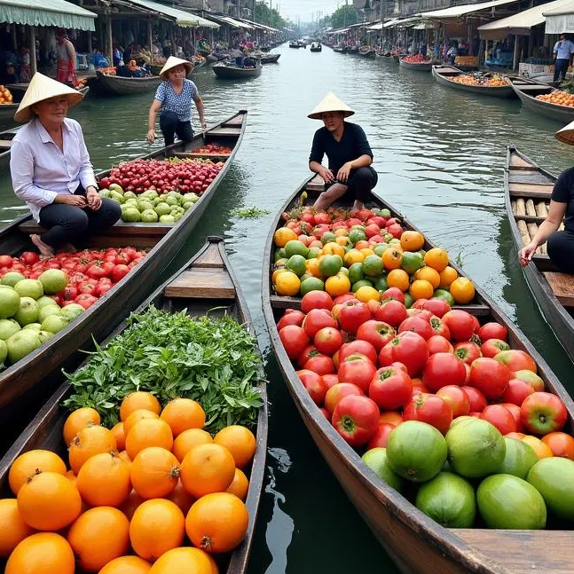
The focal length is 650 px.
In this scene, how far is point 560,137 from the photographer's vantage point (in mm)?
4850

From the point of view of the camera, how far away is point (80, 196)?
5320 mm

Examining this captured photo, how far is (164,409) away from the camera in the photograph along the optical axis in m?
2.72

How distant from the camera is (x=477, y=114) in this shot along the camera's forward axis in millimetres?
17654

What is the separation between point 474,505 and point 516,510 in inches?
6.0

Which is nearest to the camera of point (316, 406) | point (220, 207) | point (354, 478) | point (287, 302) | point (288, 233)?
point (354, 478)

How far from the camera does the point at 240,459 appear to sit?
2572 millimetres

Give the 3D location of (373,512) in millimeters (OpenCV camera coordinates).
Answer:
(304, 783, 2251)

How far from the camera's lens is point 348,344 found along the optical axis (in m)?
3.08

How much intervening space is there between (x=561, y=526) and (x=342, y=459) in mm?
771

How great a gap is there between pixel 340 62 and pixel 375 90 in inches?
977

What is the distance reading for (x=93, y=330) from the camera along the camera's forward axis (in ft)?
12.7

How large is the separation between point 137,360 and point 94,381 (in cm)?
21

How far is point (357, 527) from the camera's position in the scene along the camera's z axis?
3.00m

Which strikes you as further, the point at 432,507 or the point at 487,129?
the point at 487,129

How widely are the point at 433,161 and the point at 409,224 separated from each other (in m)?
6.51

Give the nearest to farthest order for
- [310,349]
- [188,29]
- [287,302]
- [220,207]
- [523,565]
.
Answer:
[523,565] → [310,349] → [287,302] → [220,207] → [188,29]

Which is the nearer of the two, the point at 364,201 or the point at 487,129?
the point at 364,201

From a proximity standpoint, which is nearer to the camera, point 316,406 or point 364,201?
point 316,406

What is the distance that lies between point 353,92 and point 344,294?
835 inches

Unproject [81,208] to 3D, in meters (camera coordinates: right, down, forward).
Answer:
(-1.65, -0.64, 5.30)

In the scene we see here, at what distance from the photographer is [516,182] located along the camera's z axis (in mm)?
7708

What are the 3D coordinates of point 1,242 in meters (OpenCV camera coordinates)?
(-2.19, -0.34, 5.09)
